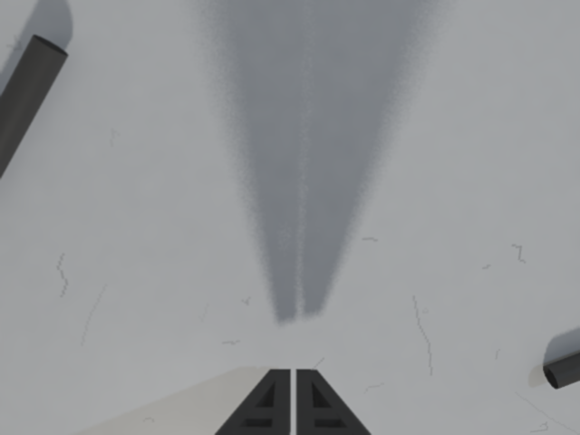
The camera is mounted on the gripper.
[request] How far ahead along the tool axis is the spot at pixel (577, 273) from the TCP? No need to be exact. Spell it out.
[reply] Two centimetres
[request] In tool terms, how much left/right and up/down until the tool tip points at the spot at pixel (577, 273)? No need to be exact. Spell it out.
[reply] Right seven centimetres, up two centimetres
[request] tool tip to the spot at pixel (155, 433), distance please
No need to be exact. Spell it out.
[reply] Four centimetres
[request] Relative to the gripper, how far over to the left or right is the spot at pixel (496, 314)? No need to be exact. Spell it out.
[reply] Right five centimetres
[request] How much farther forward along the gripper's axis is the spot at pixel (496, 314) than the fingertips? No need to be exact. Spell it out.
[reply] Two centimetres
